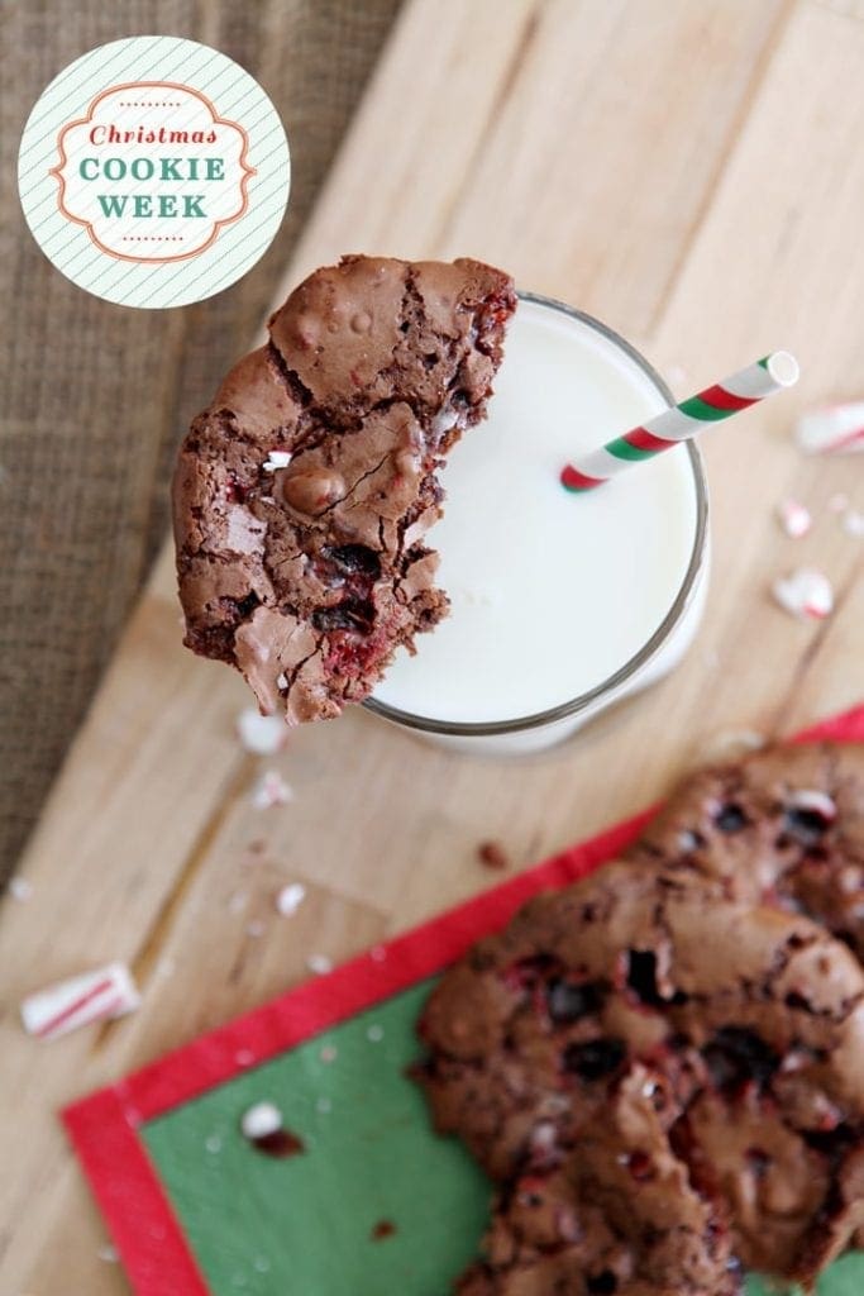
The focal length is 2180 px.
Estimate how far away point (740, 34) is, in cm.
49.5
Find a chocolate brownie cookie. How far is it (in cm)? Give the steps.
Position in the image: (333, 479)
Edges: (259, 704), (419, 265)
Apparent size = √((419 − 259)² + (704 − 265)²) = 467 px
Physical size ≈ 8.5 cm
Depth = focal length × physical size / apparent size = 2180 × 8.5 / 467 = 39.7 cm
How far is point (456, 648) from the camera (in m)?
0.437
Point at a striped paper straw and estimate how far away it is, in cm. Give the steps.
Position in the image: (683, 422)
Edges: (563, 484), (797, 362)
Apparent size = √((797 − 563)² + (484 − 362)²) = 264 px
Physical size ≈ 4.8 cm
Depth = focal length × physical size / apparent size = 2180 × 4.8 / 264 = 39.6 cm
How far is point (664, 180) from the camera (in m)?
0.498
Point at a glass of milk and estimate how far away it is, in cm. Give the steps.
Position in the image: (555, 549)
Edges: (501, 752), (610, 332)
Apparent size = √((610 − 501)² + (752 − 332)²) = 434 px
Physical size ≈ 8.7 cm
Depth = focal length × physical size / apparent size = 2180 × 8.7 / 434 = 43.7 cm
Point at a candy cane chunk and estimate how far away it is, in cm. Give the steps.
Position in the image: (80, 1003)
Edges: (23, 1021), (133, 982)
Apparent size = √((133 − 23)² + (1021 − 982)²) = 117 px
Physical size ≈ 2.7 cm
Depth = focal length × physical size / apparent size = 2180 × 2.7 / 117 = 50.3 cm
